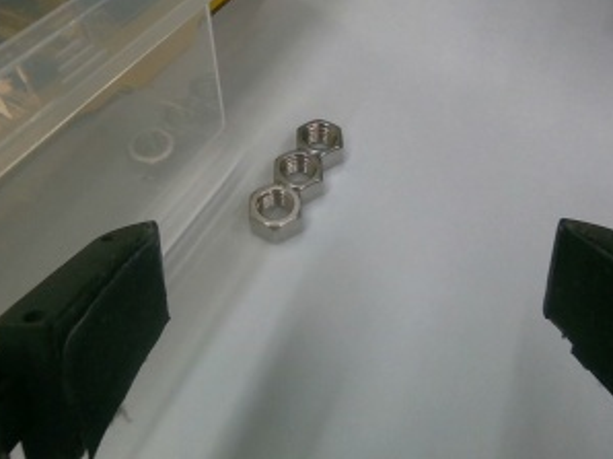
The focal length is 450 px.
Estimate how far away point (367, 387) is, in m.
0.15
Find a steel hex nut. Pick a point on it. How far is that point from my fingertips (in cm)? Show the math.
Where the fingertips would meet: pixel (348, 241), depth ≈ 11.4 cm
Steel hex nut: pixel (276, 202), depth ≈ 18.8 cm
Ahead = object depth - fingertip depth = 18.8 - 11.4 = 7.4 cm
Right of the fingertips ≈ -2.4 cm
Down from the fingertips ≈ -1.1 cm
Total distance = sqrt(ahead^2 + right^2 + down^2) = sqrt(7.4^2 + (-2.4)^2 + (-1.1)^2) = 7.9 cm
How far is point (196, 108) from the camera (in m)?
0.22
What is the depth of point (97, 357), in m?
0.07
